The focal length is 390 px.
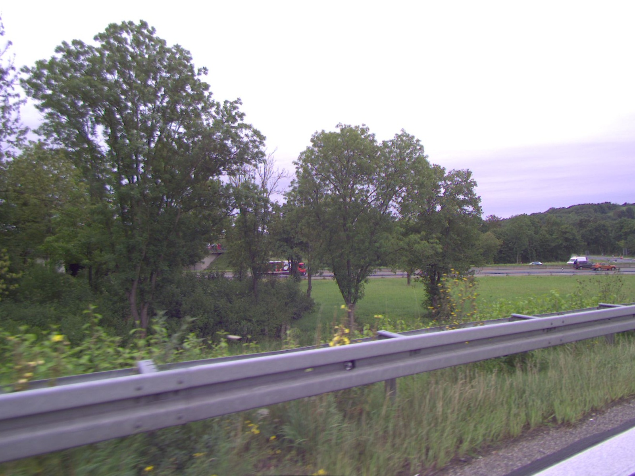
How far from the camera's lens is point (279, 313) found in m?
29.0

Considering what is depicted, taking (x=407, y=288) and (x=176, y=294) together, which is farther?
(x=407, y=288)

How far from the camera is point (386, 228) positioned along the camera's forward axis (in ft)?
98.9

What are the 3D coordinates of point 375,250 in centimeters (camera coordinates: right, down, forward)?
(438, 87, 2977)

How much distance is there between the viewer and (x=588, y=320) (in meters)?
4.89

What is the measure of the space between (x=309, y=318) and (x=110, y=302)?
16.1 meters

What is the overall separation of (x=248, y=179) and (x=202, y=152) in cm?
810

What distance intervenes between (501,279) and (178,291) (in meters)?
55.0

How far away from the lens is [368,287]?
58354 millimetres

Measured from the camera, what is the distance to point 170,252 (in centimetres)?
2423

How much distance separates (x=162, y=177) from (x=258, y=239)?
913 cm

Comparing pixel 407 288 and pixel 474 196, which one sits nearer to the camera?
pixel 474 196

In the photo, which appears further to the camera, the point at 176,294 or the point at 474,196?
the point at 474,196

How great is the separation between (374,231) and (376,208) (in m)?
4.35

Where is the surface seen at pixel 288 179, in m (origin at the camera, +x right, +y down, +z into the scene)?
(-2.54, -4.90, 34.16)

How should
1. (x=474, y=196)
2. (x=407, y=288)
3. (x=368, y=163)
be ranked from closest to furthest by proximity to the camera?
(x=368, y=163), (x=474, y=196), (x=407, y=288)

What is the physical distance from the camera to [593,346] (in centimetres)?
515

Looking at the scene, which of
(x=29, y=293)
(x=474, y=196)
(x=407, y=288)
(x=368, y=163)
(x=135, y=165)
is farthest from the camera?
(x=407, y=288)

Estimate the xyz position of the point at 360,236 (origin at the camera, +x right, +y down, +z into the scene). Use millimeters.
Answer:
(3345, -113, 30675)

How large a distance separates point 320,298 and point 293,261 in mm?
19511

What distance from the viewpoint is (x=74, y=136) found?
2232cm

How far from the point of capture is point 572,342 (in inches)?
204

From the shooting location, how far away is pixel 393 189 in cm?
3132
